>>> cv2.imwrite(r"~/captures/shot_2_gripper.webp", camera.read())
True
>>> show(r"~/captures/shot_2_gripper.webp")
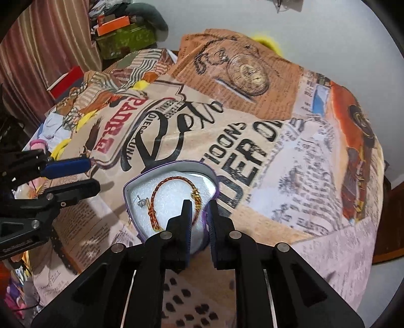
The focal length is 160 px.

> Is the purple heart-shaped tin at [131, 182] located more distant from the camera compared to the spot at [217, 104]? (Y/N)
N
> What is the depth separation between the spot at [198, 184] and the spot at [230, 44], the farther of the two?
17.6 cm
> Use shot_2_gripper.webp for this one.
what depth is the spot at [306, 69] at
42.7 cm
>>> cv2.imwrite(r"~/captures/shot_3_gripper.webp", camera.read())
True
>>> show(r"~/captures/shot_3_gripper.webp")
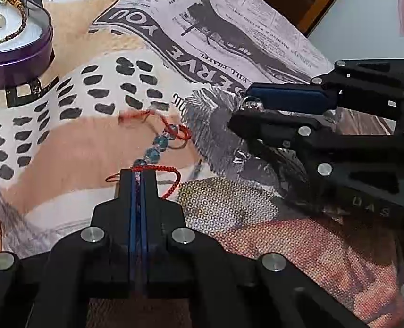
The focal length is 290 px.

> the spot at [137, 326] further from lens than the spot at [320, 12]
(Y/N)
N
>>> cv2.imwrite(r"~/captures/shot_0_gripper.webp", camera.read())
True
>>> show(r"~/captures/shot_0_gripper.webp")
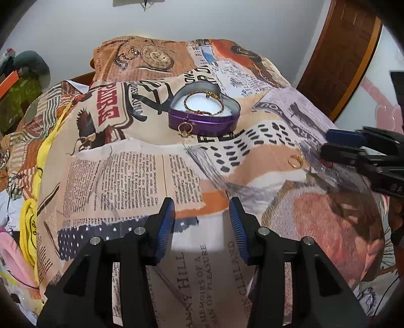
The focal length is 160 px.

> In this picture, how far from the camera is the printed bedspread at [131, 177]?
14.8 cm
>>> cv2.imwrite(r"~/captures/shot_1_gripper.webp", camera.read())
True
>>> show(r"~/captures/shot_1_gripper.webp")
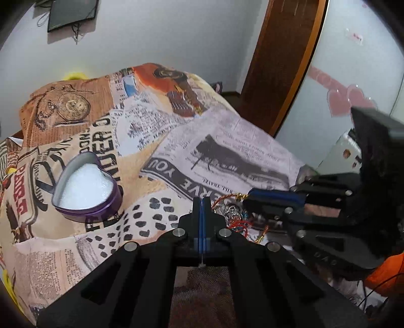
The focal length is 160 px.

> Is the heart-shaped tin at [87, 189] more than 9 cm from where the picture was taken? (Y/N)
Y
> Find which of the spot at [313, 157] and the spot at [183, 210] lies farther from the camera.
The spot at [313, 157]
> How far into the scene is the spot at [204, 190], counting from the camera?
18.7 cm
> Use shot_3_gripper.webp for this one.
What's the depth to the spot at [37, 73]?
16.8 cm
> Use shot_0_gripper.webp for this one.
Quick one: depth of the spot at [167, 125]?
21.8 cm
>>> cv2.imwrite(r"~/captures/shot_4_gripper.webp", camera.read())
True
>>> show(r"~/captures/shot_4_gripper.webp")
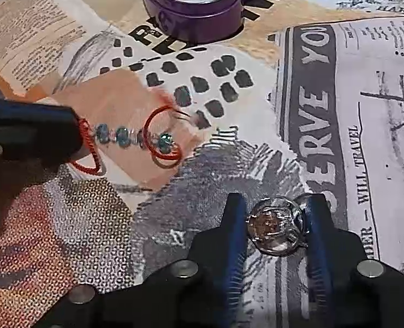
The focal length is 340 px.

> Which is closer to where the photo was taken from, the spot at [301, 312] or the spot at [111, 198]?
The spot at [301, 312]
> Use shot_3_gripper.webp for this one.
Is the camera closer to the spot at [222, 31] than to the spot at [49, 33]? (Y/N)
N
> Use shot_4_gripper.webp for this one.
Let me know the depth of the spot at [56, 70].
21.7 cm
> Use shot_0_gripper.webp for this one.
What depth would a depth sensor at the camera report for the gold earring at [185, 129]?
20.9 cm
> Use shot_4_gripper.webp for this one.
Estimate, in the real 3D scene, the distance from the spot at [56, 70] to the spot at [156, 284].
18.9 cm
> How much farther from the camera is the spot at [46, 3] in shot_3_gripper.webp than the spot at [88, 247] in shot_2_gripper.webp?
6.2 cm
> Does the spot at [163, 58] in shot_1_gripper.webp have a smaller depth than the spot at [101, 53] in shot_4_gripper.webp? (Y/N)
N
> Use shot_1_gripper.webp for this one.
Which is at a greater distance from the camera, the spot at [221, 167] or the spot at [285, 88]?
The spot at [285, 88]
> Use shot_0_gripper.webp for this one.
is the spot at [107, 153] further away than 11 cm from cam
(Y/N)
Y
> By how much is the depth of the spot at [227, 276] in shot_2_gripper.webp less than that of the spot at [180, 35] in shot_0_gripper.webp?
88.7 cm
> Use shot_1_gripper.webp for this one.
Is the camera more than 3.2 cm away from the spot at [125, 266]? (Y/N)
Y
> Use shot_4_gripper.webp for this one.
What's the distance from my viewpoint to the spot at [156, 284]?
8.0 cm
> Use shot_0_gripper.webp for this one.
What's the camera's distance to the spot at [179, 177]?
16.1 cm
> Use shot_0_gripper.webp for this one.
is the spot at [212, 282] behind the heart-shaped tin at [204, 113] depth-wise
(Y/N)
N
